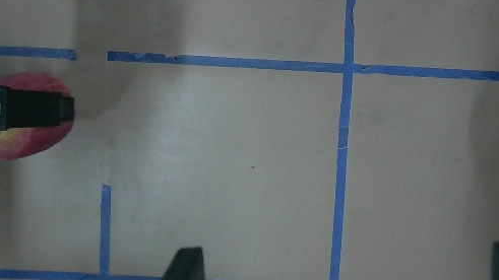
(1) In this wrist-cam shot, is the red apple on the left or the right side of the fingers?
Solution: Left.
